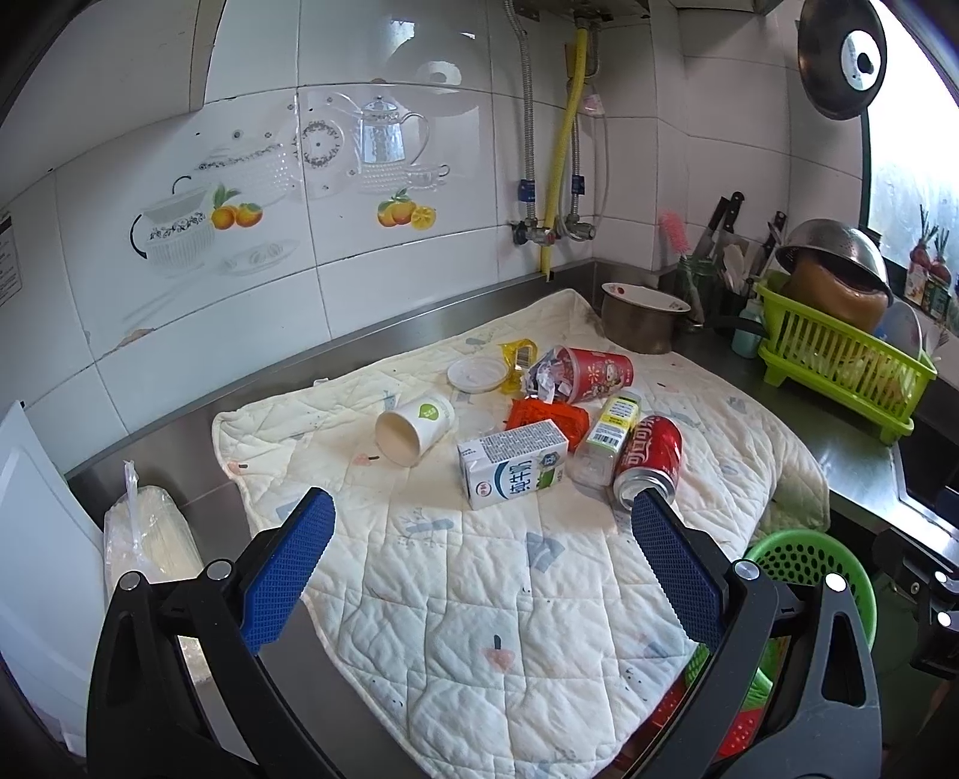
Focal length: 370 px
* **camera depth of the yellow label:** 0.378 m
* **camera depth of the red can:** 0.331 m
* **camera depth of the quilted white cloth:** 0.305 m
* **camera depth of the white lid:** 0.585 m
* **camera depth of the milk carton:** 0.361 m
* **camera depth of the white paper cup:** 0.403 m
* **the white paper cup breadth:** 0.061 m
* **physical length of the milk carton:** 0.111 m
